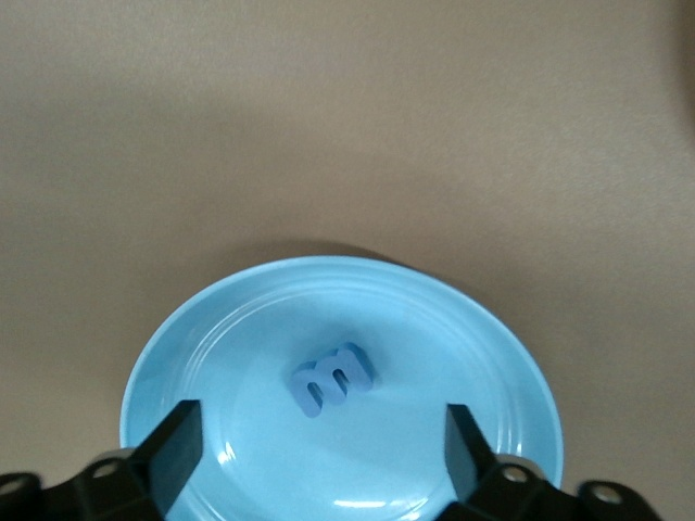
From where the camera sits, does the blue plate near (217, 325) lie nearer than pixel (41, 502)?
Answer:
No
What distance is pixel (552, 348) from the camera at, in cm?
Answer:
19.2
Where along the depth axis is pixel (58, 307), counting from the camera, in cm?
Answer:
20.3
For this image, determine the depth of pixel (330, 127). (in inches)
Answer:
6.8
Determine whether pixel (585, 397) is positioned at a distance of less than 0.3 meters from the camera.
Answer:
Yes
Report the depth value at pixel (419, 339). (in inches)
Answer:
7.3
